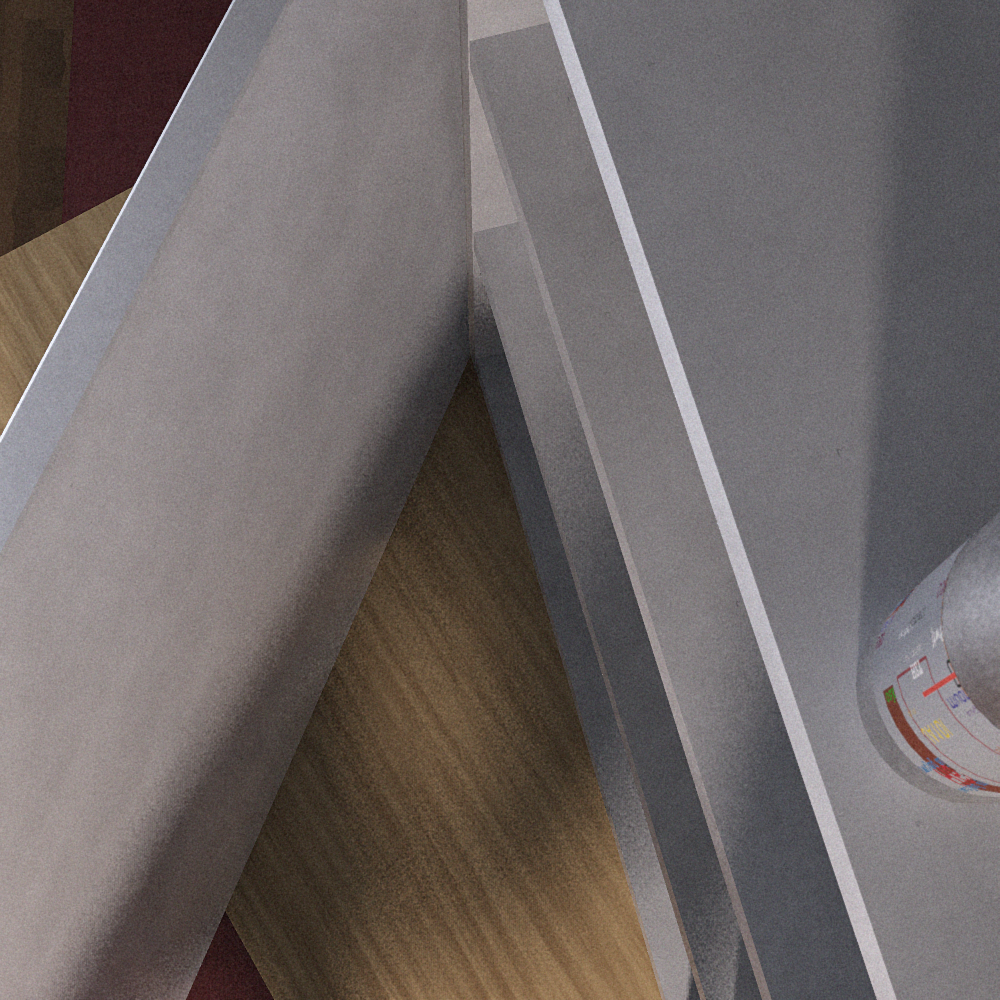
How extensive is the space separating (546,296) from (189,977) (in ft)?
1.309

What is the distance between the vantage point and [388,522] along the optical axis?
0.794 meters

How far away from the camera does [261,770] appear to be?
71.4 cm

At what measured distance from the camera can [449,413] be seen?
84.0 centimetres

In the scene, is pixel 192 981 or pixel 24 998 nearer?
pixel 24 998

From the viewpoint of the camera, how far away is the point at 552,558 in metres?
0.799

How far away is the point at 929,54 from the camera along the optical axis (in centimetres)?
37.7

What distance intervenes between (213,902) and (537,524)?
24.9 centimetres

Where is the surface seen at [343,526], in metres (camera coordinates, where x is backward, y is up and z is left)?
(-0.686, -0.012, 0.070)

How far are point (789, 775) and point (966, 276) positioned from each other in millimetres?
179

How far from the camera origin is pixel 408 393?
71.6cm

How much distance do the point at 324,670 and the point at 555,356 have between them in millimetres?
214

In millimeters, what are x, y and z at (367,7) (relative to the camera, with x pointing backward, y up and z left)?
(-441, 142, 38)

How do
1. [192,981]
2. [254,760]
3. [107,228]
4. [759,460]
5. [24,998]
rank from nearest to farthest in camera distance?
[759,460]
[24,998]
[254,760]
[192,981]
[107,228]

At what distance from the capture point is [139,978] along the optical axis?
629mm

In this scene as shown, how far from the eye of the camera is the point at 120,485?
39.2 centimetres

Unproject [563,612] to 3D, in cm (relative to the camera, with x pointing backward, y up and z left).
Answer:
(-79.0, -5.8, -3.3)

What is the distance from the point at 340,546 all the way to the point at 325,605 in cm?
3.4

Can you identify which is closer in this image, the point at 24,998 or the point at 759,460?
the point at 759,460

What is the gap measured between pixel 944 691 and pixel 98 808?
0.981ft

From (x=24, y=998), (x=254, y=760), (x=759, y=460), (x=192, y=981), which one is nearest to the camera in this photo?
(x=759, y=460)

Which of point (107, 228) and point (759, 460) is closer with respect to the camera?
point (759, 460)

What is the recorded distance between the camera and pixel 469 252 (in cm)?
72.2
